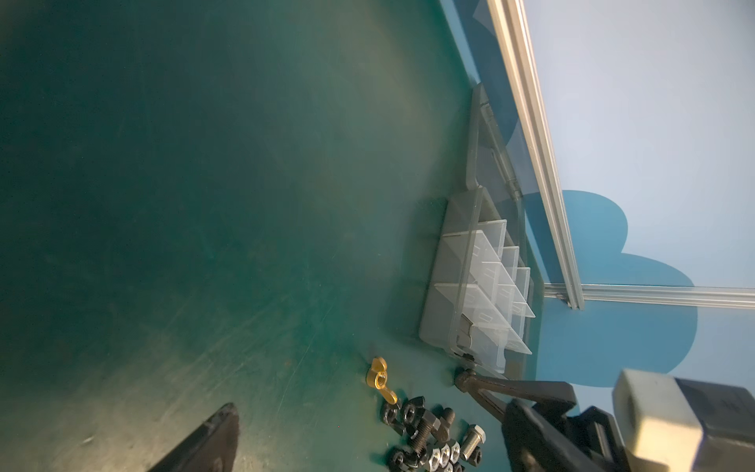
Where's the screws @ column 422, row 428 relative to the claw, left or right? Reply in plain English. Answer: The answer is right.
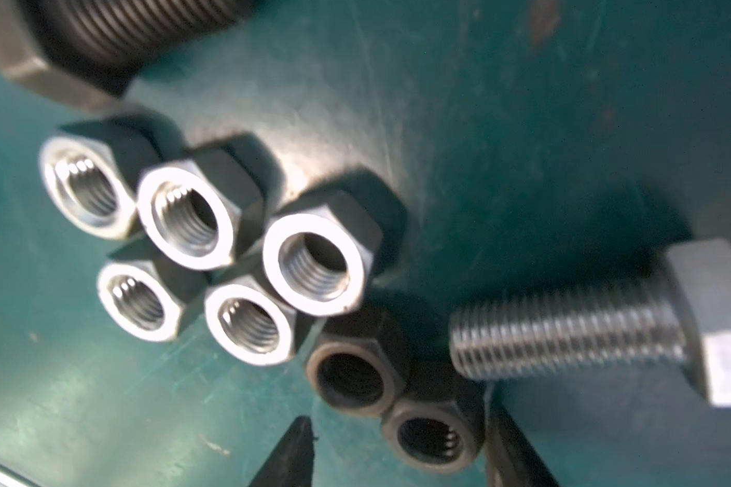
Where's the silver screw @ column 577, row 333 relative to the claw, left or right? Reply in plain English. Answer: The answer is right.
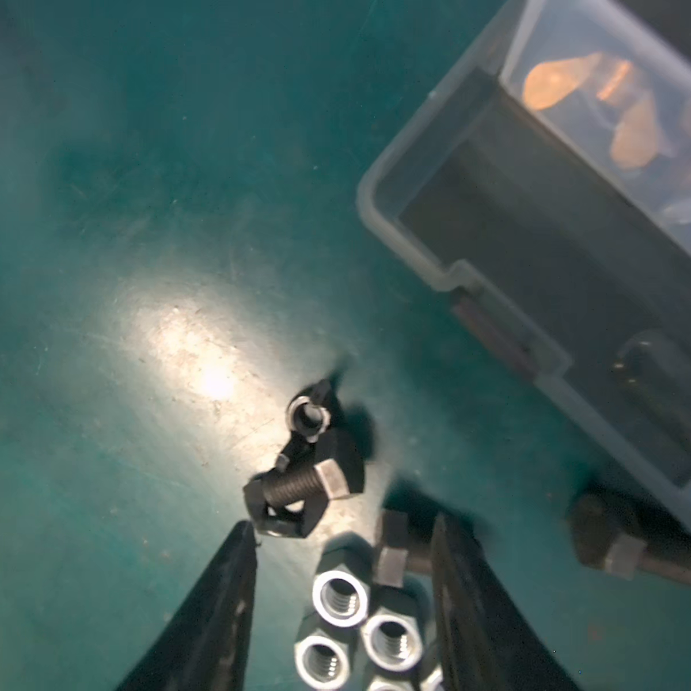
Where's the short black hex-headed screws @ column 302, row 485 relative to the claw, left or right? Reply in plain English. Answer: The answer is left.
